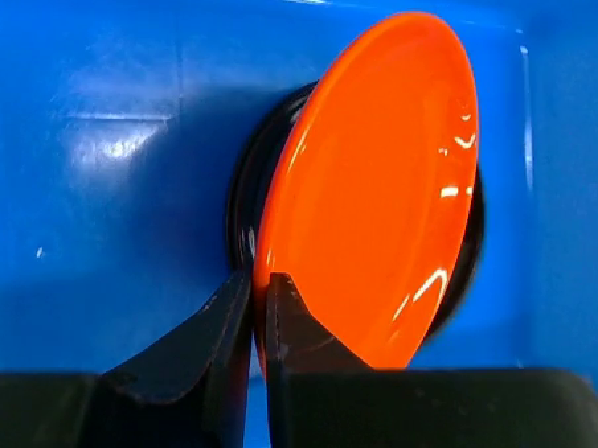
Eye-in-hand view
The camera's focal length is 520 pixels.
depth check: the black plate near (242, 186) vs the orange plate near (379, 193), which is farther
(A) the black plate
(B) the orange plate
(A) the black plate
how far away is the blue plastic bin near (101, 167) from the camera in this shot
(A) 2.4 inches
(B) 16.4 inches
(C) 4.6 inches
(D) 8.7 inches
(D) 8.7 inches
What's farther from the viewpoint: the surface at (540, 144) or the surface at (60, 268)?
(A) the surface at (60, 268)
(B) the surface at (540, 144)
(B) the surface at (540, 144)
